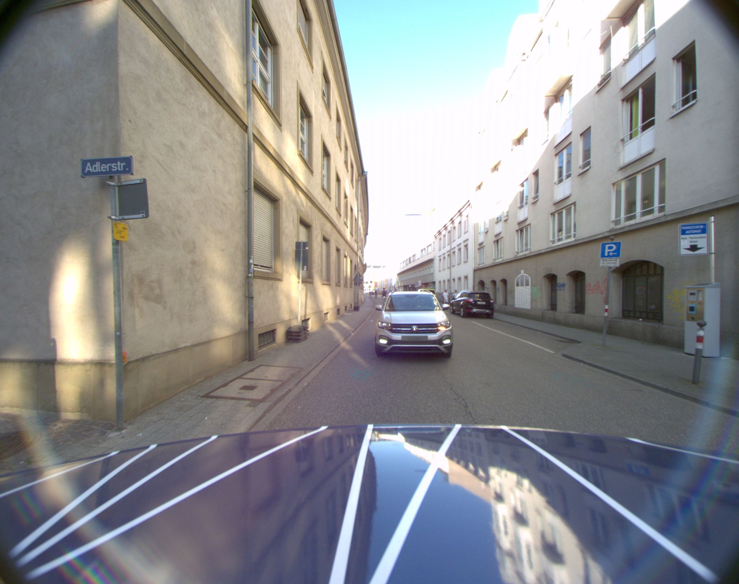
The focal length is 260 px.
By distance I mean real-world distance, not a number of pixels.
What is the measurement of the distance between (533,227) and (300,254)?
40.9 ft

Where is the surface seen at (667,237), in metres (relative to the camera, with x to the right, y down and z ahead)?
(8.09, -1.57, 7.08)

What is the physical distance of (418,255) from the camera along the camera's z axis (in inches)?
1995

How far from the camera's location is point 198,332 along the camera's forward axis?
13.9 ft

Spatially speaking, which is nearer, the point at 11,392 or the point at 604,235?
the point at 11,392

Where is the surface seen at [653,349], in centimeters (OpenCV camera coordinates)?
(792, 154, 727)

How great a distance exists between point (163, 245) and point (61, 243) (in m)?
0.93

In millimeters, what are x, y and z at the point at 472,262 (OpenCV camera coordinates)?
(9327, -2986, 23731)

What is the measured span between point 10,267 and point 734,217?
41.4 feet

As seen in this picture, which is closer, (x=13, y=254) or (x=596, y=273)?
(x=13, y=254)

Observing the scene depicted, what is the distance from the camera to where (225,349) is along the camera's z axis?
4.89 meters

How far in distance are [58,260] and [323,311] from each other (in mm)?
8981

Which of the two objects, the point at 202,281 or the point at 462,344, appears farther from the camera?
the point at 462,344

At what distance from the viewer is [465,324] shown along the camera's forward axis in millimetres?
13450

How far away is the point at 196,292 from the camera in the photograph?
420 cm

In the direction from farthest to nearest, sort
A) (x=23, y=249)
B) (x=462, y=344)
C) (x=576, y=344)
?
(x=576, y=344), (x=462, y=344), (x=23, y=249)

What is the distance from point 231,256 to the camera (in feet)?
16.6

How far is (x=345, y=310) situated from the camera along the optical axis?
17325mm

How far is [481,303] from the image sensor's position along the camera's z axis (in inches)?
590

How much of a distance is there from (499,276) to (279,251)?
52.1 ft

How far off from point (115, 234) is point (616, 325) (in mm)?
12572

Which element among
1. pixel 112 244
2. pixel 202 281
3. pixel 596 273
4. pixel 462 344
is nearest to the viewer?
pixel 112 244

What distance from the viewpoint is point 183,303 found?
393 cm
